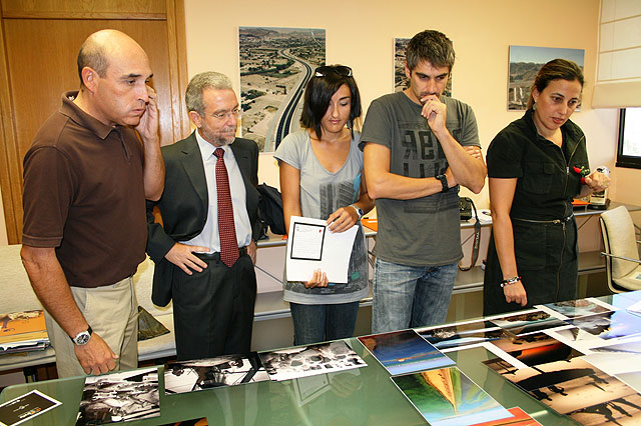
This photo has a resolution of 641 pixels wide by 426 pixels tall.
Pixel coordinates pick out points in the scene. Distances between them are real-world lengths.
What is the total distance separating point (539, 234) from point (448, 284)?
48 centimetres

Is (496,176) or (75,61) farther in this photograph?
(75,61)

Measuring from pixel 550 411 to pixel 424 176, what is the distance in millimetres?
1016

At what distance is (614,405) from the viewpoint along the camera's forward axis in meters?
1.18

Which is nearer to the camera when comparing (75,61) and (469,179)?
(469,179)

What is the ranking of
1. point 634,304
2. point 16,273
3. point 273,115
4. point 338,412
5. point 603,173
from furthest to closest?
point 273,115 → point 16,273 → point 603,173 → point 634,304 → point 338,412

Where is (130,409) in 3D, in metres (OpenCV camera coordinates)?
(-0.46, 0.48, 1.19)

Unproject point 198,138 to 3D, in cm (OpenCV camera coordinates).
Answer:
(-50, -31, 200)

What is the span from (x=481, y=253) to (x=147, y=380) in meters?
3.86

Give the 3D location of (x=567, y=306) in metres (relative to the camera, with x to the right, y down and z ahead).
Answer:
(0.91, 0.34, 1.80)

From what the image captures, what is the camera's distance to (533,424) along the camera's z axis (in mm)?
1119

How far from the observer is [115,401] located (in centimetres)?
122

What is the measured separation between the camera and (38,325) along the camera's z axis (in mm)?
2576

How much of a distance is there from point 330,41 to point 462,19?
3.94 ft

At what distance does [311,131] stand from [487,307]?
115cm

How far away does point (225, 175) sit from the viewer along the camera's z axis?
6.53 ft

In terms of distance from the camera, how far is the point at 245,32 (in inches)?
137

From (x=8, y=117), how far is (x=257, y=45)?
1.73m

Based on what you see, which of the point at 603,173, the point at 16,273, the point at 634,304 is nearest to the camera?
the point at 634,304

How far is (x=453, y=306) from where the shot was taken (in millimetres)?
4223

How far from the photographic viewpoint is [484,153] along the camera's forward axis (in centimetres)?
442

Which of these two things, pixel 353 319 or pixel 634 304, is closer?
pixel 634 304

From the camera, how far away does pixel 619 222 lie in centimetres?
339
